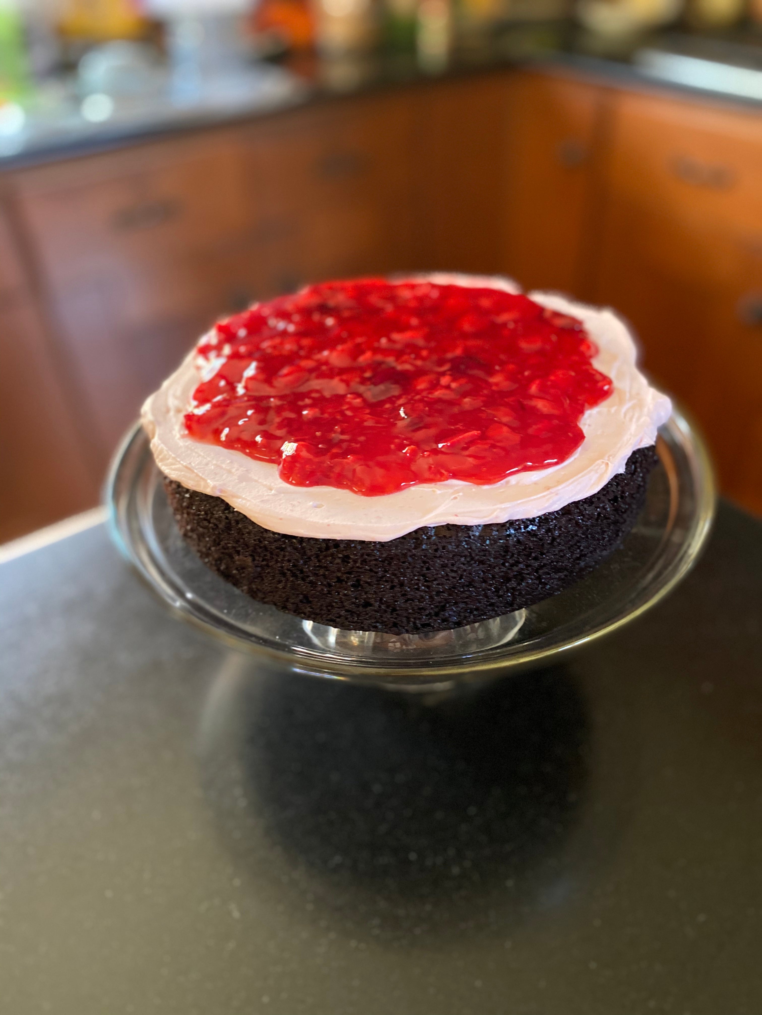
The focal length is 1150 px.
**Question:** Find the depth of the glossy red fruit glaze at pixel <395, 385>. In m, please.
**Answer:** Approximately 0.556 m

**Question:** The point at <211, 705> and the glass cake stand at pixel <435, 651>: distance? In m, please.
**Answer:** Approximately 0.134 m

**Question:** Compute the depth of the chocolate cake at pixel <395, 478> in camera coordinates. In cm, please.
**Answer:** Approximately 51.3 cm

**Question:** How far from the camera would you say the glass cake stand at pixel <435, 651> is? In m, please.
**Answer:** Approximately 0.516 m

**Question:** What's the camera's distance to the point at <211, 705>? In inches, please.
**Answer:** Approximately 22.9 in

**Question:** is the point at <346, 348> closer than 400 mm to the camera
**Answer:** Nope

